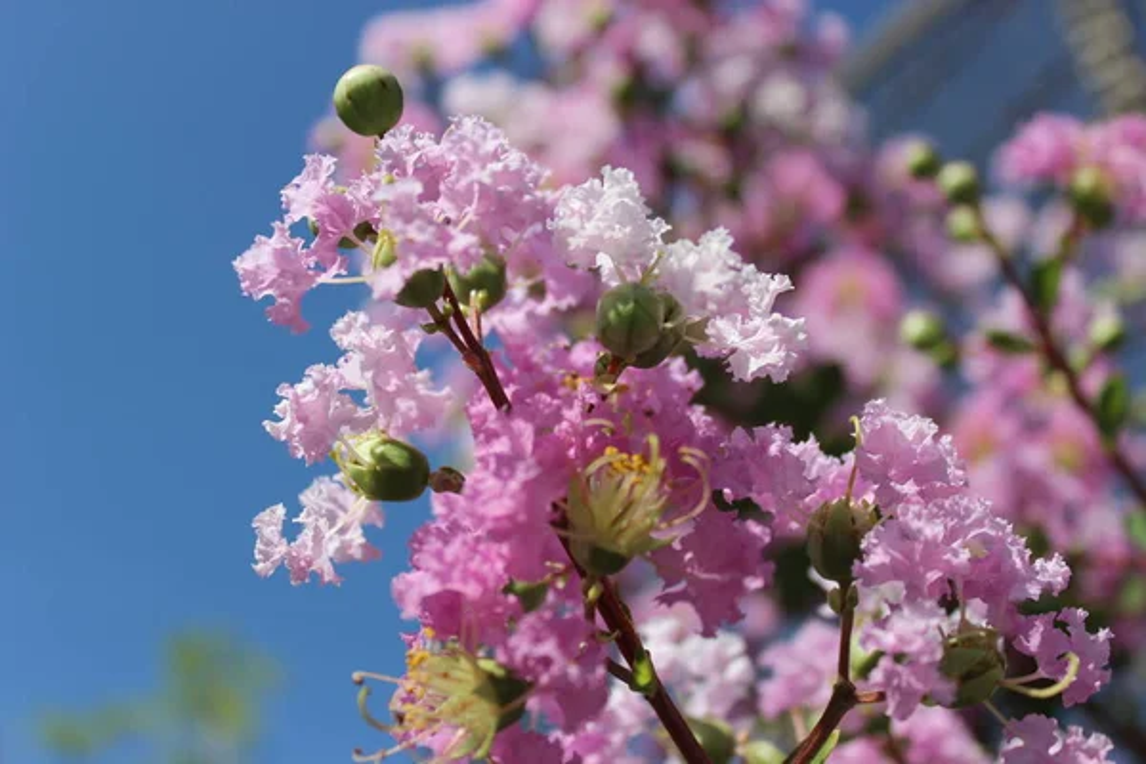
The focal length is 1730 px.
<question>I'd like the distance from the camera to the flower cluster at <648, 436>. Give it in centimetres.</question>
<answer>The depth is 17.3 cm.</answer>
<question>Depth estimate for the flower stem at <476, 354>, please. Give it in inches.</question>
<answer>I'd estimate 7.1 in.</answer>
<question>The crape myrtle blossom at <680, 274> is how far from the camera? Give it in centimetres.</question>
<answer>It's 17.7 cm away.</answer>
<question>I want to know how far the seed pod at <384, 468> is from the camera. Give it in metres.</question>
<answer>The depth is 0.180 m.</answer>
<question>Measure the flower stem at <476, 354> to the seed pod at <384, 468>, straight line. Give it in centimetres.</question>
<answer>Looks like 1.5 cm.</answer>
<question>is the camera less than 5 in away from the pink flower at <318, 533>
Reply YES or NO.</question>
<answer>NO</answer>
